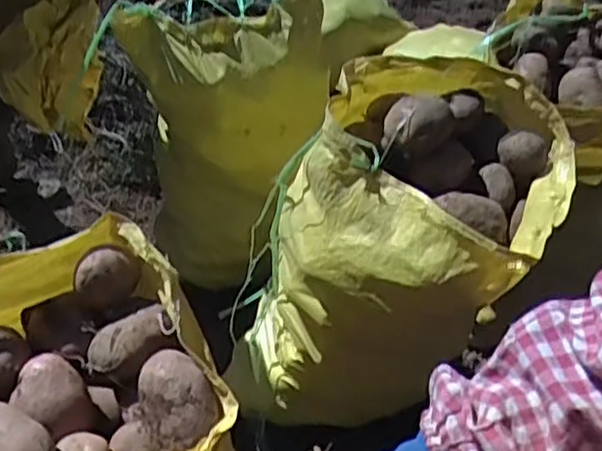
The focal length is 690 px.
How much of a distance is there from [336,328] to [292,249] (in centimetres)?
13.0

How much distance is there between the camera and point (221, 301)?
1789 mm

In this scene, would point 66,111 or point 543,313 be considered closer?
point 543,313

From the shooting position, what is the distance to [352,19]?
8.604ft

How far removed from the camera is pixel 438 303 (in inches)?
34.18

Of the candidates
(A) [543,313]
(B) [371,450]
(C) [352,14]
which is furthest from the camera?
(C) [352,14]

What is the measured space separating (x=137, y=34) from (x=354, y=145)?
0.56 metres

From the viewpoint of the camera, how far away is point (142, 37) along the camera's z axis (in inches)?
48.35

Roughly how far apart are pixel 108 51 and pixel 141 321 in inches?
65.03

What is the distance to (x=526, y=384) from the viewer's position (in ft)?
1.27

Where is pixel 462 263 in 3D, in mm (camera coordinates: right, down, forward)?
(192, 45, 817)

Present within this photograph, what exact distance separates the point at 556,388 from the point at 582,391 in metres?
0.02

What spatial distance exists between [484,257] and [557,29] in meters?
0.53

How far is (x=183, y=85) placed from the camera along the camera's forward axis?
1.27m

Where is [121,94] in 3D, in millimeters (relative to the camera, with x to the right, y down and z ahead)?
(-577, -423, 2212)

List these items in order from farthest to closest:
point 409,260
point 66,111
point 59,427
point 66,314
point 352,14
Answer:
point 352,14 > point 66,111 > point 409,260 > point 66,314 > point 59,427

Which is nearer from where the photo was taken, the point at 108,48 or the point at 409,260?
the point at 409,260

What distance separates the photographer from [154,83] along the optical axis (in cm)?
129.0

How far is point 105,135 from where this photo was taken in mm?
2187

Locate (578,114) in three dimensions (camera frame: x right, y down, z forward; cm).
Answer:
(41.0, -16.5, 101.8)

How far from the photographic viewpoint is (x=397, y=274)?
85.0 cm

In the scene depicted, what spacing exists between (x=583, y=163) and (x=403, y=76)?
31.1 centimetres

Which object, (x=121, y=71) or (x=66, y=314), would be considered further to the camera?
(x=121, y=71)
